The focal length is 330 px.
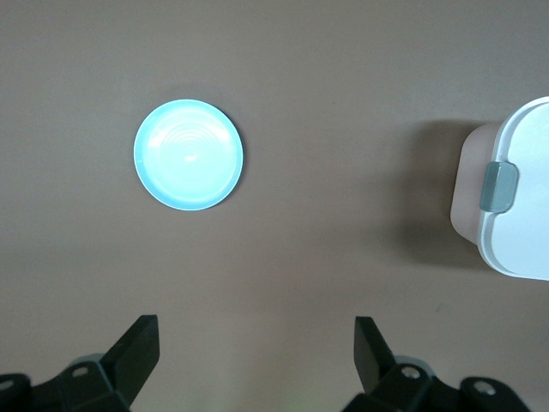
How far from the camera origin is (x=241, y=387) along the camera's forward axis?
0.655 meters

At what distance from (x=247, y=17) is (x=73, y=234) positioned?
0.490 metres

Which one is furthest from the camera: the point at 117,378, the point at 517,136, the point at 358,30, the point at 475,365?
the point at 475,365

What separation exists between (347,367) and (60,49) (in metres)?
0.767

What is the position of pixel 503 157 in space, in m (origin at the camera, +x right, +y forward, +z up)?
(0.288, 0.419, 0.066)

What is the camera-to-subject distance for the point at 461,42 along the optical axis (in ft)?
1.761

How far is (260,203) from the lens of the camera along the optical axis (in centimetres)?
58.9

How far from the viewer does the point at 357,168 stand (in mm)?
576

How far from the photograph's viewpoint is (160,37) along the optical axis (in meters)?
0.544

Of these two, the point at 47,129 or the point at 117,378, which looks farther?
the point at 47,129

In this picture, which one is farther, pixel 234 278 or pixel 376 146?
pixel 234 278

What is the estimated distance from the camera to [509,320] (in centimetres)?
61.9

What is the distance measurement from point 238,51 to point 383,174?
0.320 m

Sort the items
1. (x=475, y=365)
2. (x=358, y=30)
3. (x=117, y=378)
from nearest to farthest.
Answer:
(x=117, y=378), (x=358, y=30), (x=475, y=365)

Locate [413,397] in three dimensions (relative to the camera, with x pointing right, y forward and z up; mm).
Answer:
(38, 93, -53)

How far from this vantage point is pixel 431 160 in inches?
22.46

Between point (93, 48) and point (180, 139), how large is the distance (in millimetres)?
205

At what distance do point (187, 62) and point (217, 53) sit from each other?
0.172 feet

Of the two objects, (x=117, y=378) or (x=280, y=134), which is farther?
(x=280, y=134)

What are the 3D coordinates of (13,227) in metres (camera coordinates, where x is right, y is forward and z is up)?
(-0.485, 0.606, -0.032)

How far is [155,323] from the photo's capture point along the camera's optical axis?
0.506ft

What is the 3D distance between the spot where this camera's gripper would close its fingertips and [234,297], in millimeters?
473

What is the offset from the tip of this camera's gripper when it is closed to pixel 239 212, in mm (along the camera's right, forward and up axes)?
(-56, 429, 57)

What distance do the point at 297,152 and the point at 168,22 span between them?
0.299 m

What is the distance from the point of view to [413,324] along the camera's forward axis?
0.624 meters

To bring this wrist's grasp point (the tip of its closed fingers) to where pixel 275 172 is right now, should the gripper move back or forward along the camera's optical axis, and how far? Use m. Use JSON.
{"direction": "forward", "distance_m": 0.415}

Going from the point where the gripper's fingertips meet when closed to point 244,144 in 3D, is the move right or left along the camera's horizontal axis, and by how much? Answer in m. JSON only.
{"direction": "left", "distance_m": 0.045}
